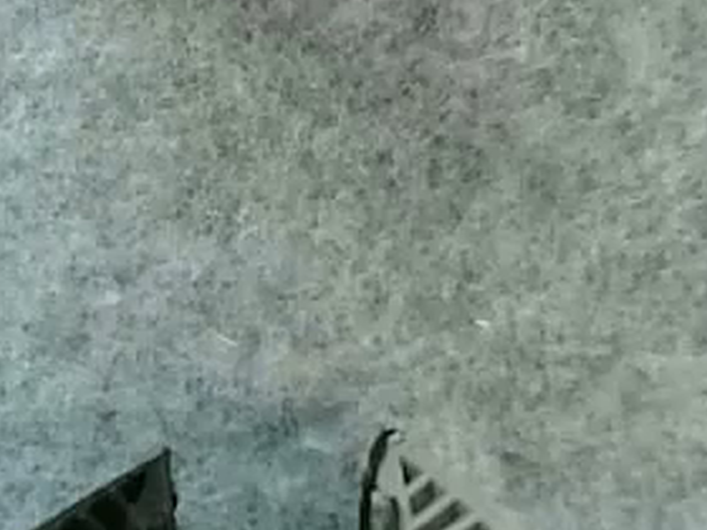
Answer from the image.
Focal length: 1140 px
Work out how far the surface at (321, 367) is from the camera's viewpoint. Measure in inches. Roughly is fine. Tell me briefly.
Around 5 inches.
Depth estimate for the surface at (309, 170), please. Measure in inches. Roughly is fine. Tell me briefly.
Looks like 5 inches.
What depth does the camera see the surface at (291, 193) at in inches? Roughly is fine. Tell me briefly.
Maybe 5 inches.
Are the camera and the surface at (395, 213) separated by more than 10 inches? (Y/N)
N
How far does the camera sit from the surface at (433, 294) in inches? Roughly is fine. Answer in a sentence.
That's 5 inches.
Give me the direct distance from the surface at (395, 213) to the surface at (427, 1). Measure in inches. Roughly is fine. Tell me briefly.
About 1 inch apart.
